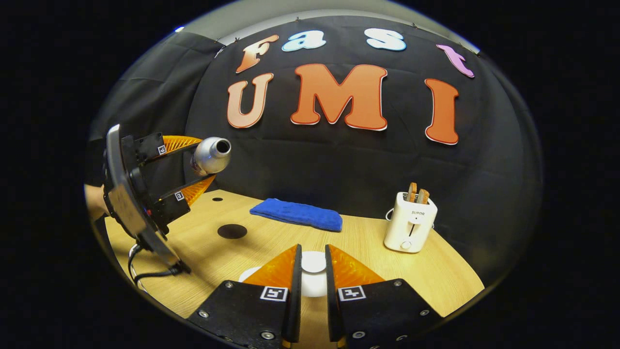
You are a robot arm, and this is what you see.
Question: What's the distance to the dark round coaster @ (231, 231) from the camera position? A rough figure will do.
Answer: Approximately 44cm.

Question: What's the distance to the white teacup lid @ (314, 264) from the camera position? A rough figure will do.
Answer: Approximately 11cm.

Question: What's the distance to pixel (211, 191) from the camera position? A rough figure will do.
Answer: Approximately 86cm.

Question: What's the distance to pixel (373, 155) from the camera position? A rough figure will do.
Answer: Approximately 55cm.

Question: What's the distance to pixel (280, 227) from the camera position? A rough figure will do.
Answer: Approximately 53cm.

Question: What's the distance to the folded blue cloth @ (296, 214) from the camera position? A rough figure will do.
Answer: Approximately 60cm.

